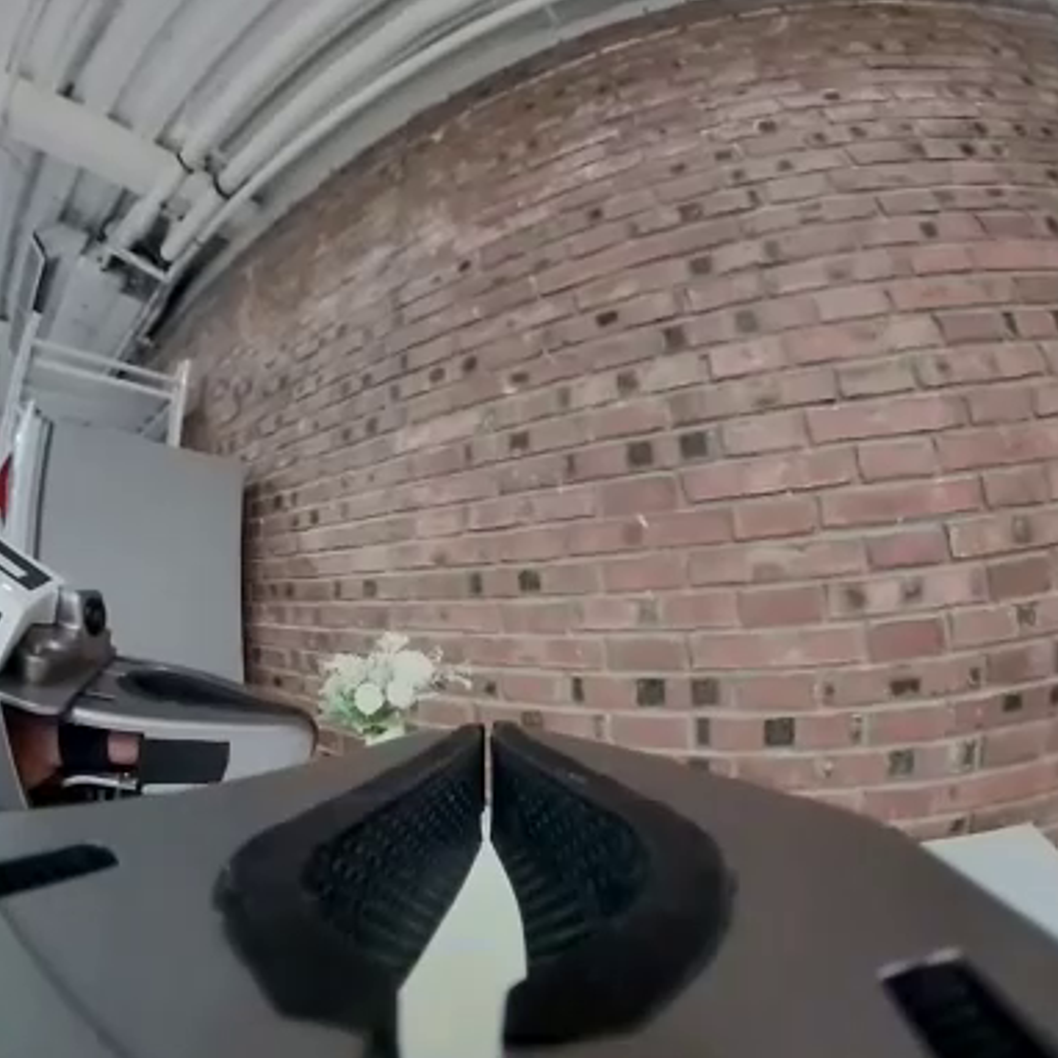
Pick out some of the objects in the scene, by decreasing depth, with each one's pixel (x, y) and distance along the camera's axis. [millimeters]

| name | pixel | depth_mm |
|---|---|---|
| white panel | [139, 522] | 749 |
| white flower bouquet | [372, 696] | 508 |

